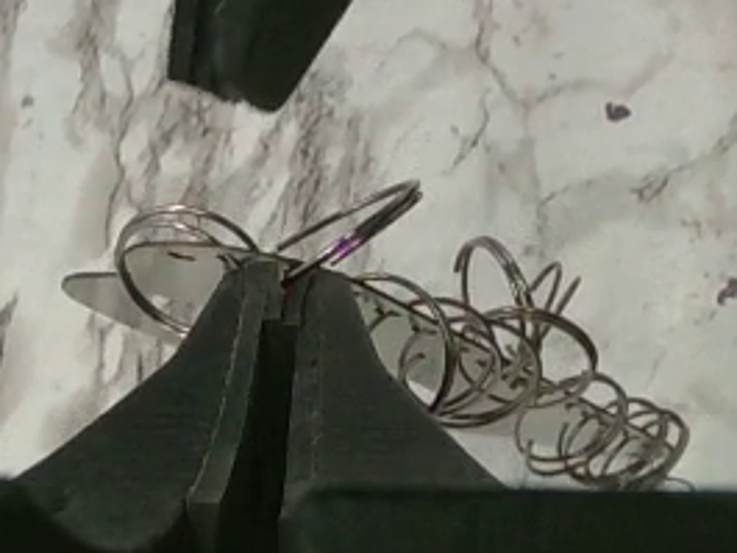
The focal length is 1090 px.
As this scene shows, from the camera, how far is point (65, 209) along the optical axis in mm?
466

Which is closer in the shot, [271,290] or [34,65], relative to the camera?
[271,290]

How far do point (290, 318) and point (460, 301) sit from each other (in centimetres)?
24.3

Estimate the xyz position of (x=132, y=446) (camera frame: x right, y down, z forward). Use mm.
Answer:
(-19, 13, 89)

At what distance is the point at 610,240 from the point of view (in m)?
0.37

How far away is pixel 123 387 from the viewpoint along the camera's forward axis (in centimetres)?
41.8

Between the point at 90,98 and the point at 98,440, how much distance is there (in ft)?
1.39

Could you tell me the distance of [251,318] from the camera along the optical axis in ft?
0.41

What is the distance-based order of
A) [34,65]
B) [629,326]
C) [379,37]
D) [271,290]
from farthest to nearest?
[34,65] → [379,37] → [629,326] → [271,290]

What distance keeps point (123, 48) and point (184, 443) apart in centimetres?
43.4

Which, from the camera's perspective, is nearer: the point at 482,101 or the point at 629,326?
the point at 629,326

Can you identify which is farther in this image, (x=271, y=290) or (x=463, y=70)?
(x=463, y=70)

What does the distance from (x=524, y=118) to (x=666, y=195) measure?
6.2cm

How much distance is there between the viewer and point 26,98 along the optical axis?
0.51 m

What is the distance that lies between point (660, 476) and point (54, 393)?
23.1 cm

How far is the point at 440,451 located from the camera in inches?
3.48

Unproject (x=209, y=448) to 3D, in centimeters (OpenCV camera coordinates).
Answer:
(-1.3, 1.4, 8.9)

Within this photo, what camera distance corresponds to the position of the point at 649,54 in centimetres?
39.3

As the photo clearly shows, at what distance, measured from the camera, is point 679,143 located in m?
0.38

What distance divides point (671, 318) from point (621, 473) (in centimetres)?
5.2

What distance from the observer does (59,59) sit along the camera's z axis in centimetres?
50.8

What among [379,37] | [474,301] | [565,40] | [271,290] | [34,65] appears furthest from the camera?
[34,65]

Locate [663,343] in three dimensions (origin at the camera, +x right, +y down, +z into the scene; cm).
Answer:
(9.3, 2.0, 35.1)
